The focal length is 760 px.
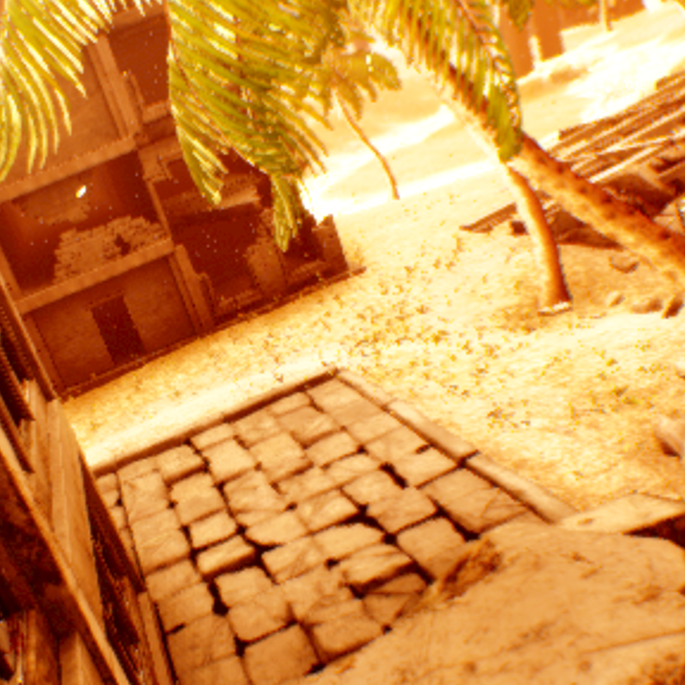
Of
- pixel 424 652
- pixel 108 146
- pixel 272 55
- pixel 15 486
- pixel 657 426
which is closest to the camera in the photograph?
pixel 15 486

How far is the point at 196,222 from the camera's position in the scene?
2505 cm

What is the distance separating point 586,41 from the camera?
67.9 meters

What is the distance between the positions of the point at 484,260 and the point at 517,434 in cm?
1068

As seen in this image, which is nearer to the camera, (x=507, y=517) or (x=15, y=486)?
(x=15, y=486)

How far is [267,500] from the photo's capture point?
480 inches

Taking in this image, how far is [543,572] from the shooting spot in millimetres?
5800

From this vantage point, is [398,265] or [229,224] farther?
[229,224]

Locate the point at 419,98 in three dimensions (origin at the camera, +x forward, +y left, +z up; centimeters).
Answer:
(7199, -604, 2153)

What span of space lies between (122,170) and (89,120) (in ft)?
17.7

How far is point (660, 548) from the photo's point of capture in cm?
787

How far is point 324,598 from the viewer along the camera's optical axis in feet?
31.8

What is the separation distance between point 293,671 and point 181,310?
1586cm

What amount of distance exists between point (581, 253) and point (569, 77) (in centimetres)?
4785

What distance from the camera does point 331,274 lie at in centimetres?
2471

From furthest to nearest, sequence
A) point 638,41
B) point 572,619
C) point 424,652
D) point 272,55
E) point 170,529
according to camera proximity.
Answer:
point 638,41 → point 170,529 → point 272,55 → point 424,652 → point 572,619

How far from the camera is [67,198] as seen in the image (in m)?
21.0

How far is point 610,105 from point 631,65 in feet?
32.9

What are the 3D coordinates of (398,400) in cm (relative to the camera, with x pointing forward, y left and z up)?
(1423, -88, -108)

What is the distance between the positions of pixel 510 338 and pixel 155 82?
68.3 feet

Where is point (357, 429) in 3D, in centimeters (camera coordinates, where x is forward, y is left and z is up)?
(1370, -16, -155)

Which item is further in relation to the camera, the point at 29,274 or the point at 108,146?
the point at 29,274

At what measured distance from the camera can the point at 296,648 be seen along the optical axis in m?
9.00
